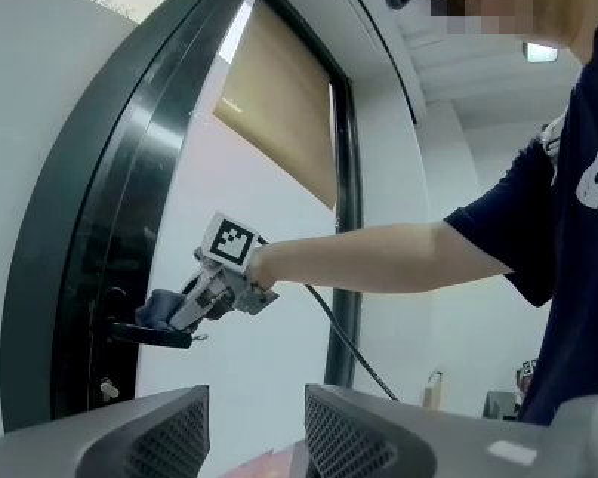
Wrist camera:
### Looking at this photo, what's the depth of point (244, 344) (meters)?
0.448

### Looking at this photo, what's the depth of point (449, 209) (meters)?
1.245

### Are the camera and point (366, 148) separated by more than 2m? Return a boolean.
false

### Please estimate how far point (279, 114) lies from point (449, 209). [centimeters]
110.5

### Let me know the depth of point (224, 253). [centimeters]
28.4

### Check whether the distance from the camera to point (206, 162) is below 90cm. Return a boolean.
true

